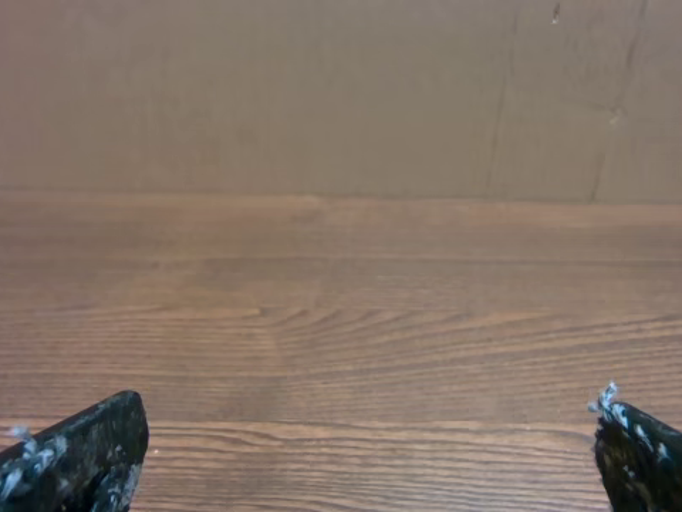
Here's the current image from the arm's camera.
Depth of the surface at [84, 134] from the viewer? 0.61 m
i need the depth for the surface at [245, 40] 0.54 m
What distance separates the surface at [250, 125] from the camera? 0.59 m
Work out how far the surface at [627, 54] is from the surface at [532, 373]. 0.42 m
